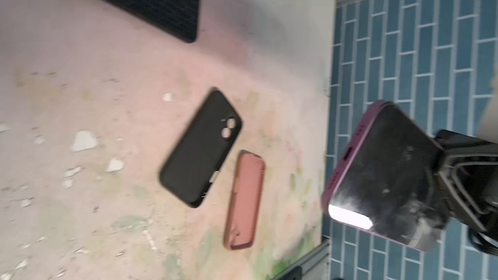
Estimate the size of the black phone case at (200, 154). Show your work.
Real span ≈ 15.2 cm
Edges: (175, 194), (232, 106)
Span in the image = √((232 − 175)² + (194 − 106)²) = 105 px
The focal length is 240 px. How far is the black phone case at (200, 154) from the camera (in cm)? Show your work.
Depth = focal length × real span / span in the image = 240 × 15.2 / 105 = 34.7 cm
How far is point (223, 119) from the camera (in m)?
0.37
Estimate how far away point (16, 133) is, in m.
0.19
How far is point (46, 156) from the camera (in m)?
0.20
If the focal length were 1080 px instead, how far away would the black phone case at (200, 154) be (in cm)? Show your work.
Depth = focal length × real span / span in the image = 1080 × 15.2 / 105 = 156.3 cm
